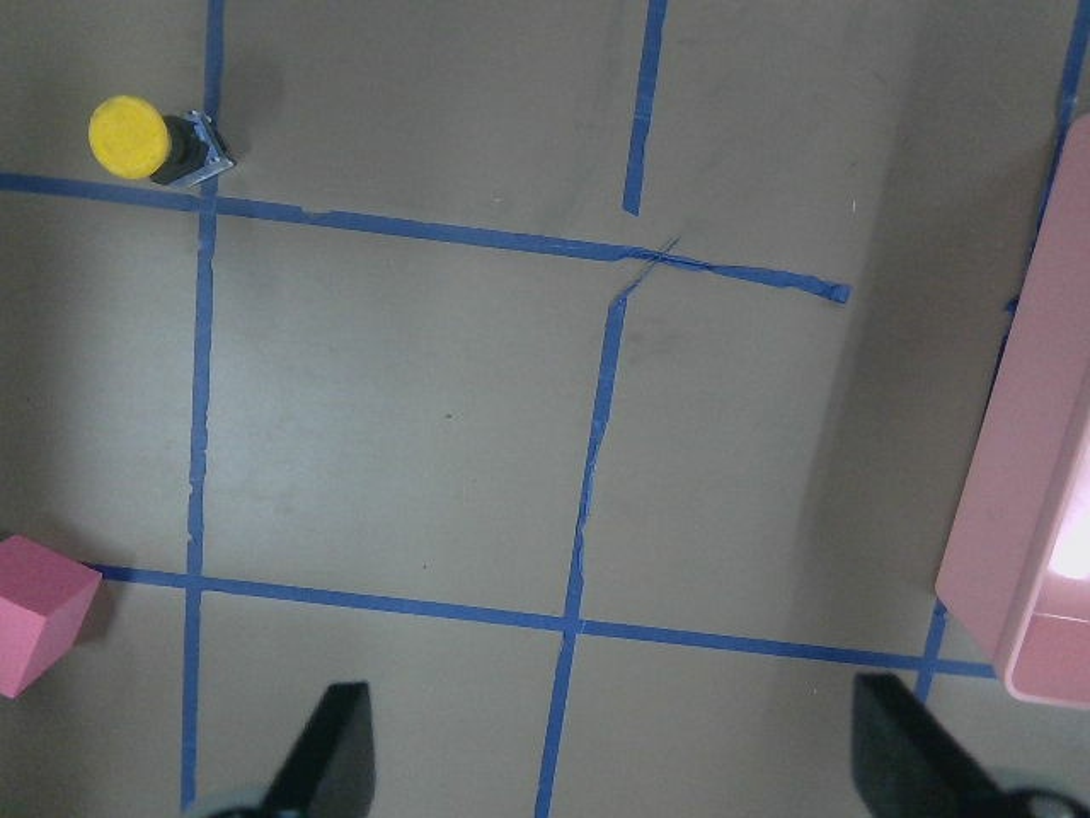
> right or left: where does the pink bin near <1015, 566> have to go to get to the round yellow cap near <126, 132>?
left
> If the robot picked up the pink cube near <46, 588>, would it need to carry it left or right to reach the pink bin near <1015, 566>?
right
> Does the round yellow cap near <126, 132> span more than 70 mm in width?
no
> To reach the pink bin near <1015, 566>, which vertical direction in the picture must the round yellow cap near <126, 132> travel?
down
